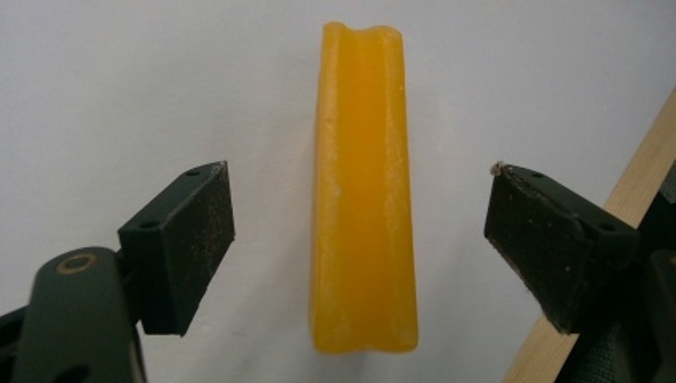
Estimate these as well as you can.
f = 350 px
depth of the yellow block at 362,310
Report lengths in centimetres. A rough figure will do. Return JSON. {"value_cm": 10}
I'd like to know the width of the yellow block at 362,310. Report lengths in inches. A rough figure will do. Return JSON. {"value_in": 1}
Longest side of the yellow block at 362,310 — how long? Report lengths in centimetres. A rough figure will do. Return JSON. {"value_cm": 10}
